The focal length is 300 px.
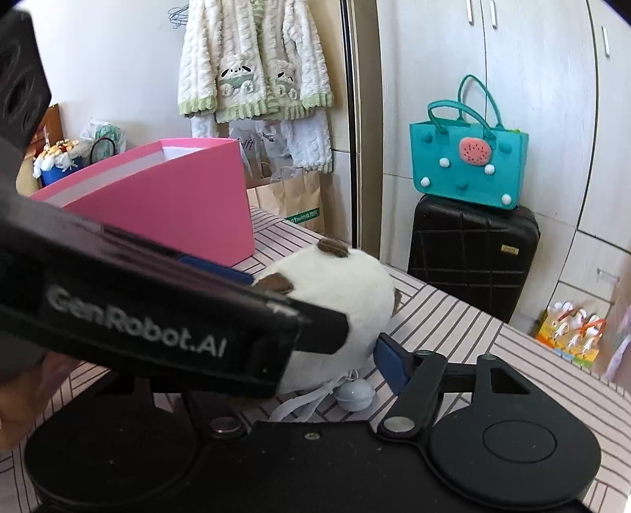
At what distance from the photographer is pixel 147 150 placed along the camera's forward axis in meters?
0.312

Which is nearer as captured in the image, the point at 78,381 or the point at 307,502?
the point at 307,502

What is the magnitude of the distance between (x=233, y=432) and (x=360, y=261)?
9.8 cm

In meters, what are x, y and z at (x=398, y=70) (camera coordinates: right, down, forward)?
(0.267, -0.622, 0.714)

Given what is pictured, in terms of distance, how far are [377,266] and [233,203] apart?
0.142 metres

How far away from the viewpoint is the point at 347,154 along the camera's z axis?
44.18 inches

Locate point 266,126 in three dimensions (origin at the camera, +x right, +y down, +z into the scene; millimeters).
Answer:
(-209, -670, 1217)

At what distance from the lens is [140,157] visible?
309 mm

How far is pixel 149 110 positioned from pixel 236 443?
152.3cm

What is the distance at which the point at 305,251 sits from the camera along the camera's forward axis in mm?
140

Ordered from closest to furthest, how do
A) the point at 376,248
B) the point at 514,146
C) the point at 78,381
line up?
1. the point at 78,381
2. the point at 514,146
3. the point at 376,248

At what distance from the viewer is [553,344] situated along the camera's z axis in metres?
0.637

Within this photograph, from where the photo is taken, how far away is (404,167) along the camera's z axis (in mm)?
880

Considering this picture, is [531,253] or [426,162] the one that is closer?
[531,253]

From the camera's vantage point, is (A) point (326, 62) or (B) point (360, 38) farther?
(A) point (326, 62)

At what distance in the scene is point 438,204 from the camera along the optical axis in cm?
67.6

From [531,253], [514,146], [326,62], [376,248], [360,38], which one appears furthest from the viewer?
[376,248]

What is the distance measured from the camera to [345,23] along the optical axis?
1.785 ft

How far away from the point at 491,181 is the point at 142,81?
1463 millimetres

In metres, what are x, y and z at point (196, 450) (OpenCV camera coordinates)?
(-0.024, 0.037, 0.050)

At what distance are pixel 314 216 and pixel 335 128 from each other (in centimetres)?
37.6

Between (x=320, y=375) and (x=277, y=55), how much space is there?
3.458ft

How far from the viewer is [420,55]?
2.111ft
